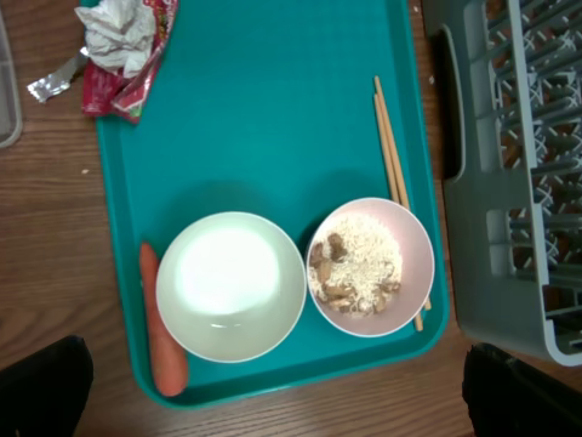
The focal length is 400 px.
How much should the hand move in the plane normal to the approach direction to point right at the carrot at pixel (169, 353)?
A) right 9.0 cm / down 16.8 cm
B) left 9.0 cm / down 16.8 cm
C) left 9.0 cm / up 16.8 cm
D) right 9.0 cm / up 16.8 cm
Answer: B) left 9.0 cm / down 16.8 cm
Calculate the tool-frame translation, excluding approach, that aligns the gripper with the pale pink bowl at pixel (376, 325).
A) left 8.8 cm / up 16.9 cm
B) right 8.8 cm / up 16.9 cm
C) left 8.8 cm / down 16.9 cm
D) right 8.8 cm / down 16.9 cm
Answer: D) right 8.8 cm / down 16.9 cm
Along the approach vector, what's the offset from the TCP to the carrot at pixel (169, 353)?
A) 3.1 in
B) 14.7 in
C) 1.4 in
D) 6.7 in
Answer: D) 6.7 in
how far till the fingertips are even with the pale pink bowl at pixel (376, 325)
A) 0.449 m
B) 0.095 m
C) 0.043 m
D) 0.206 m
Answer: D) 0.206 m
